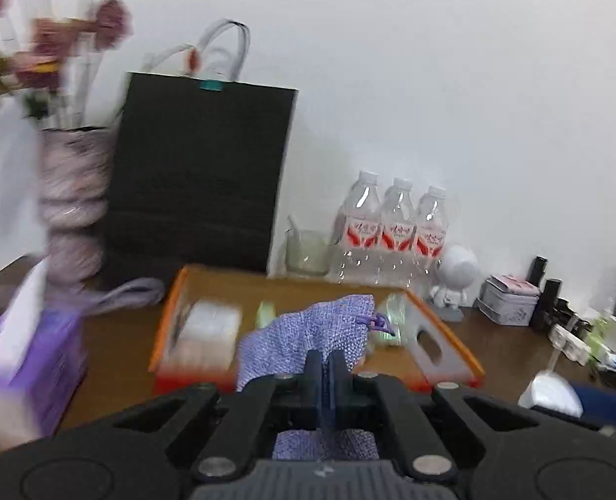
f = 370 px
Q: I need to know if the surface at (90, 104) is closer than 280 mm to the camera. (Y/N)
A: N
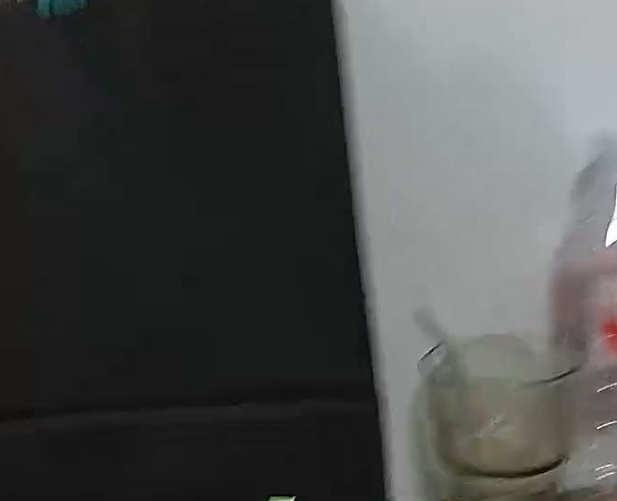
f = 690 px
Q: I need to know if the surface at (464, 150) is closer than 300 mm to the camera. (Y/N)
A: N
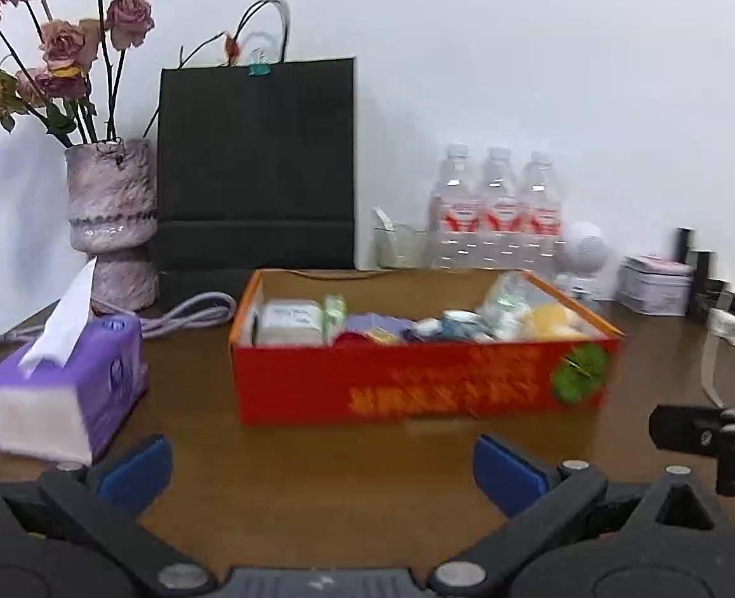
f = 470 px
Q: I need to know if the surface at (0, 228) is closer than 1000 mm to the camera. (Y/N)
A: Y
